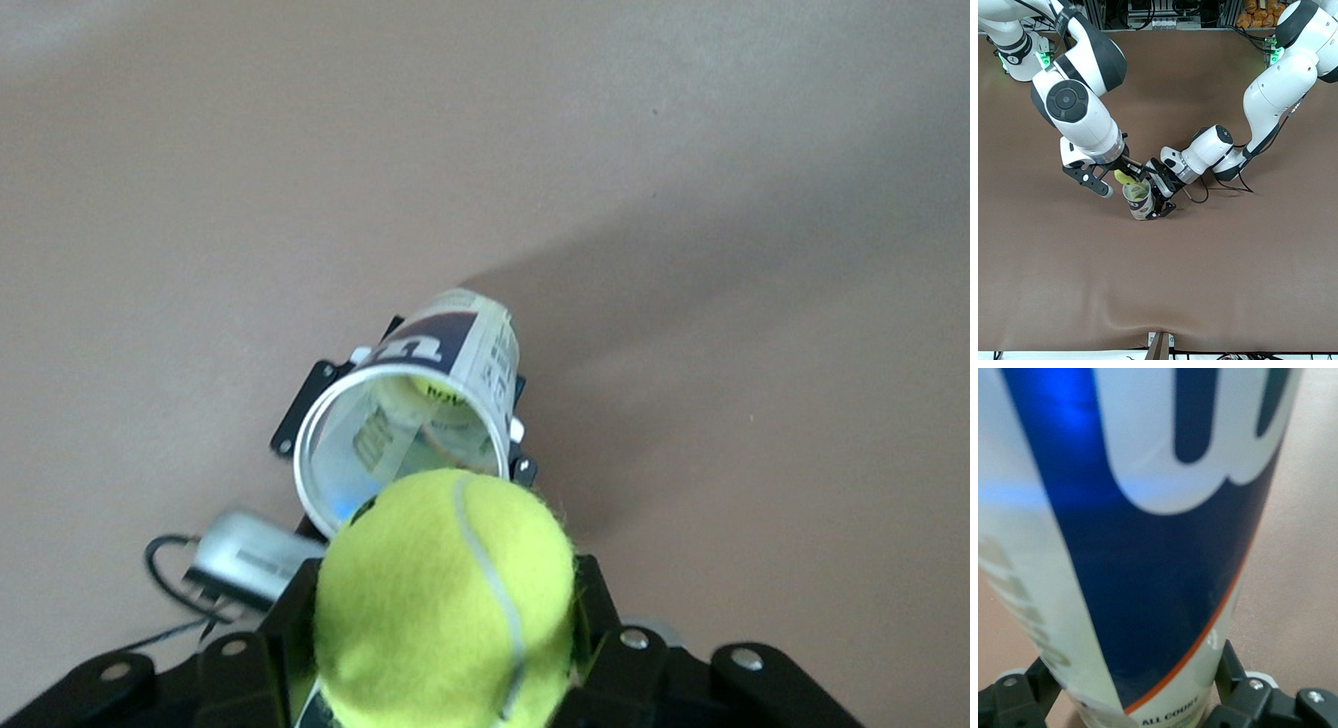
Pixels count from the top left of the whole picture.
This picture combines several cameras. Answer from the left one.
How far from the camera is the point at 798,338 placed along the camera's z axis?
1.246ft

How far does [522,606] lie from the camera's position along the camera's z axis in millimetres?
120

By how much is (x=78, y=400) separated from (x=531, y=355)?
33.8 cm

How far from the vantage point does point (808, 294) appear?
373mm

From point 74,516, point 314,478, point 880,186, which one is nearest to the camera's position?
point 314,478

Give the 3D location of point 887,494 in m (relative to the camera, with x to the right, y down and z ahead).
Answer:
(0.274, 0.087, 0.399)

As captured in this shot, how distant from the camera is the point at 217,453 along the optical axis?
43.5cm

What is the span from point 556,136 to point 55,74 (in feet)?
1.078

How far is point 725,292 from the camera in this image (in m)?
0.377

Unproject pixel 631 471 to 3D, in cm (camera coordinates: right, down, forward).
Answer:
(10.0, 7.3, 41.1)

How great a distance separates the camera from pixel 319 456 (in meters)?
0.231

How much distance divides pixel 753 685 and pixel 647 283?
309 millimetres

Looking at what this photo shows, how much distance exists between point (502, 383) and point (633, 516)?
8.62 inches

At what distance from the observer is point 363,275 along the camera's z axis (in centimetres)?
39.4

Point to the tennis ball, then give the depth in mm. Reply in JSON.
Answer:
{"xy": [442, 595], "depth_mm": 119}

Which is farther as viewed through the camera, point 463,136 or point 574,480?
point 574,480

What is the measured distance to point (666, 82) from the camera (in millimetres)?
351

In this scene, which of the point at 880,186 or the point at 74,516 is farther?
the point at 74,516
